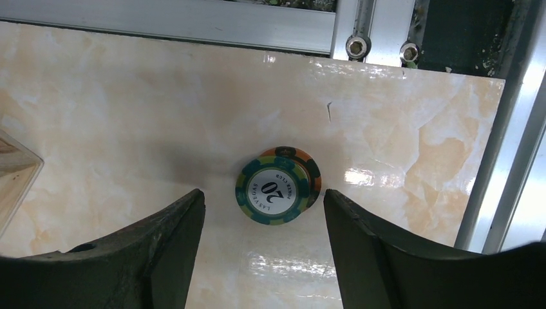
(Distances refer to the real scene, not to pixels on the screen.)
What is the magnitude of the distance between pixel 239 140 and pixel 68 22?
0.114 m

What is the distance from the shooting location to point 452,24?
0.483 ft

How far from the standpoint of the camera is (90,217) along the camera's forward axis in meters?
0.166

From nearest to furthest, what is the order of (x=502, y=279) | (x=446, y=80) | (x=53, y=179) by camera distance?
1. (x=502, y=279)
2. (x=446, y=80)
3. (x=53, y=179)

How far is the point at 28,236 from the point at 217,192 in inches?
4.91

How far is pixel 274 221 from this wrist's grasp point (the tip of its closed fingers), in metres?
0.018

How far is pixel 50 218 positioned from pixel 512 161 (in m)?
0.266

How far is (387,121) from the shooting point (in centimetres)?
14.5

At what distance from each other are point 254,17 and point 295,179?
9.0 centimetres

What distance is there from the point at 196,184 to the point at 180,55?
0.069 meters

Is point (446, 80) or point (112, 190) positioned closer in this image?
point (446, 80)

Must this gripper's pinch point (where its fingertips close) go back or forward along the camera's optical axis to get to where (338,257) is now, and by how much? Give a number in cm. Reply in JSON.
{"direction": "back", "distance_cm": 2.8}

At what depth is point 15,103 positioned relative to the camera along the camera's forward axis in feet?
0.490

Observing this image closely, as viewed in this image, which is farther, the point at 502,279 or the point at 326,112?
the point at 326,112

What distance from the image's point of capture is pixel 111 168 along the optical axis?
0.157 m

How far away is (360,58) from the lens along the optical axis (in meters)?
0.155

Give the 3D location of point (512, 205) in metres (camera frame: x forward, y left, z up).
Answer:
(0.152, -0.132, -0.027)

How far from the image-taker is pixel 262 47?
0.153 meters

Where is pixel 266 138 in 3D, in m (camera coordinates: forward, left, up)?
(0.149, 0.004, 0.009)

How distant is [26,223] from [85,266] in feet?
0.539

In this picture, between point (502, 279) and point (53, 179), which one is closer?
point (502, 279)

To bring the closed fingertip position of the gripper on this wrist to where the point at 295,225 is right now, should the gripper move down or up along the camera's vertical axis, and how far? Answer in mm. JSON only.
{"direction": "down", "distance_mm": 20}

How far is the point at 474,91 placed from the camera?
13.9 cm

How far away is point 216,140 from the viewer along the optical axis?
0.151 metres

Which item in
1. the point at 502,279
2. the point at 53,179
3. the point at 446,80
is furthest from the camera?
the point at 53,179

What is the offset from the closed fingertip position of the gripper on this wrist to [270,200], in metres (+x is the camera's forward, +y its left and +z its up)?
(0.003, -0.003, -0.004)

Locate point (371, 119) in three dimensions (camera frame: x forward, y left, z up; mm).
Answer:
(145, -51, 19)
